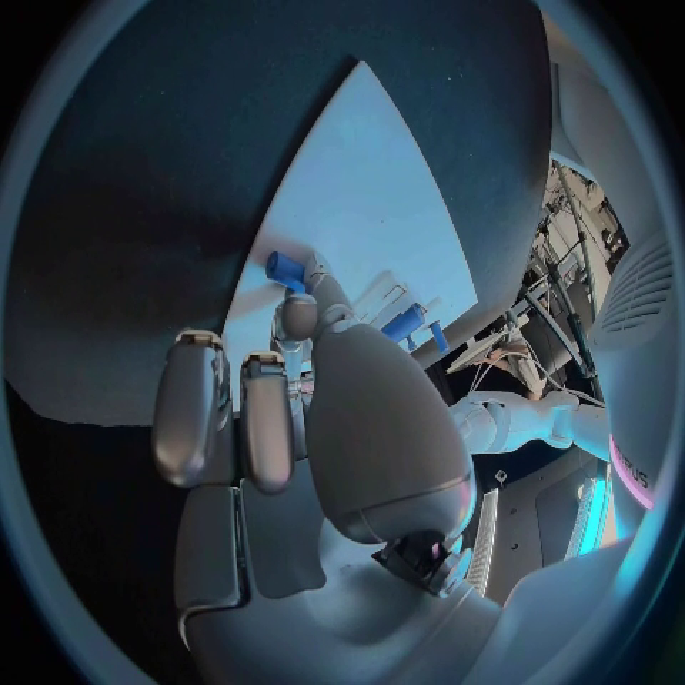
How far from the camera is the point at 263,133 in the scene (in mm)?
61

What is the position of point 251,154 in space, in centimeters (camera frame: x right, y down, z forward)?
(-3.9, -6.7, 6.7)

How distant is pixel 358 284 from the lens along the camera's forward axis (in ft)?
0.525

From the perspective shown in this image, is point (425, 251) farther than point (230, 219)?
Yes

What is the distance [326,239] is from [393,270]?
0.072 meters

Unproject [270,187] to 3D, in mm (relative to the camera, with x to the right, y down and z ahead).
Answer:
(-34, -62, 82)

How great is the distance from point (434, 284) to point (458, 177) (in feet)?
0.368

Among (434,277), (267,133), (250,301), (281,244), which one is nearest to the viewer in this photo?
(267,133)

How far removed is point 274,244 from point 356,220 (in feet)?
0.166

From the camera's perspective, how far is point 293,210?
0.305 feet

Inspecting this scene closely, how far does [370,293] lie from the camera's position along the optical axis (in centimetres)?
17.5

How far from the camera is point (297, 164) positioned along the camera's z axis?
7.5 cm

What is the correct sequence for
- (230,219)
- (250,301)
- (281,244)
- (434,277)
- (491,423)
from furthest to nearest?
(491,423) → (434,277) → (250,301) → (281,244) → (230,219)

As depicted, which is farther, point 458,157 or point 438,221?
point 438,221

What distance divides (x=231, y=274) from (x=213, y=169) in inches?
2.25

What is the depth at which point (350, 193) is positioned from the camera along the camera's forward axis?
0.096 metres

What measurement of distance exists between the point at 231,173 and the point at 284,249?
47mm

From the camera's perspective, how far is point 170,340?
130mm

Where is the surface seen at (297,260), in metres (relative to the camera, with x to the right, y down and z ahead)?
(-0.026, -0.042, 0.119)

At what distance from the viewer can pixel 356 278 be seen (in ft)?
0.502

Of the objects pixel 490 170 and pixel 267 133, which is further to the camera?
pixel 490 170

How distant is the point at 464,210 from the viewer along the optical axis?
0.430ft

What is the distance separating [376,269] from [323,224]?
61mm
